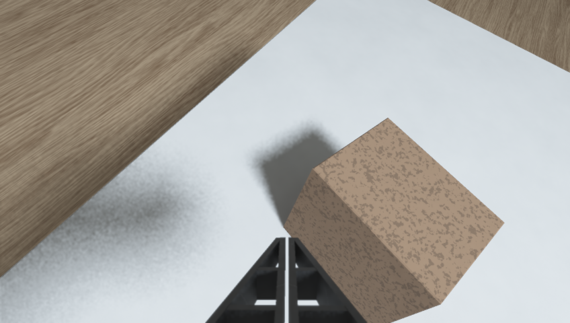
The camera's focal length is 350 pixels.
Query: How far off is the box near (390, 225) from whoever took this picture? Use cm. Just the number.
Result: 21
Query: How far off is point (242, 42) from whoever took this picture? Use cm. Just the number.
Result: 164
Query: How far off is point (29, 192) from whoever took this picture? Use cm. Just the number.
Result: 106
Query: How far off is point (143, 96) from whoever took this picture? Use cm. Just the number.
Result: 135
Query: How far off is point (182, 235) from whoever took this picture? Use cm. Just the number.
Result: 28
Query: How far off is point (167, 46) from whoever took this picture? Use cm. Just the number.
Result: 152
